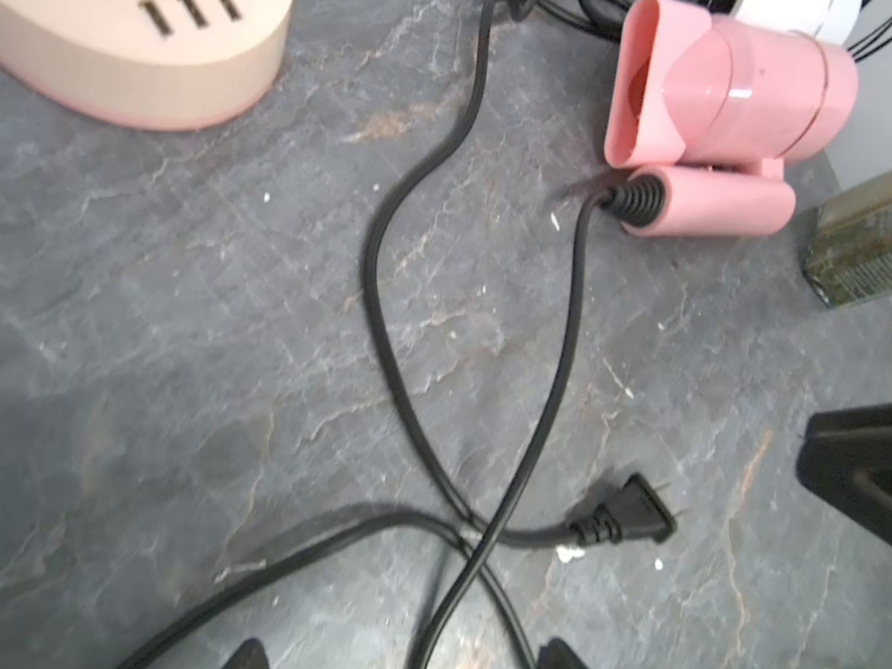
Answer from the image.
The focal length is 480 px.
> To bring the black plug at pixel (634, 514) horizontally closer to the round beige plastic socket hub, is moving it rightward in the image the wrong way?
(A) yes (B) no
A
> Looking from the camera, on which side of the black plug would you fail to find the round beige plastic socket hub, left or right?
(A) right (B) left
A
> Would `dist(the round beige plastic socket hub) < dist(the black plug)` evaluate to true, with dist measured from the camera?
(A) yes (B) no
A
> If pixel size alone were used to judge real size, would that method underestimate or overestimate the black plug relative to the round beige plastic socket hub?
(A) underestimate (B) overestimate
A
